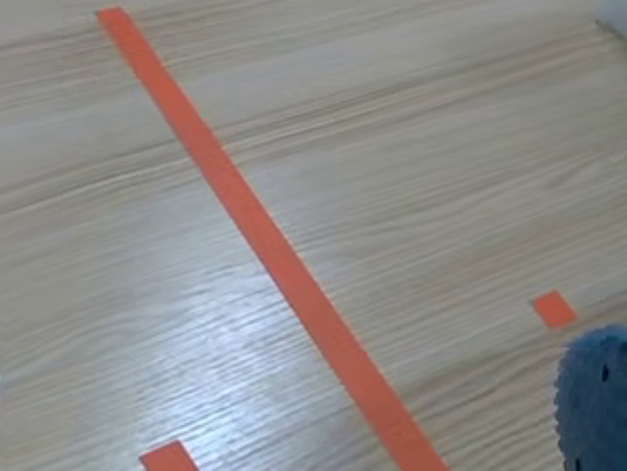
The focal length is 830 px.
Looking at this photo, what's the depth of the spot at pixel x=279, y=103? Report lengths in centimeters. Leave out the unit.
52.2
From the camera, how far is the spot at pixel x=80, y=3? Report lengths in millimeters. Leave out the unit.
564
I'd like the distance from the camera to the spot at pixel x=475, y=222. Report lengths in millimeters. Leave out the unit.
476
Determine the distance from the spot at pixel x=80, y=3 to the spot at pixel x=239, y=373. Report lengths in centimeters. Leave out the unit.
31.3
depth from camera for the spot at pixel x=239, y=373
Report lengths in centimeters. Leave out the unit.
38.2
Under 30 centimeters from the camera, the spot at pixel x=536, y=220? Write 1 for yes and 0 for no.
0
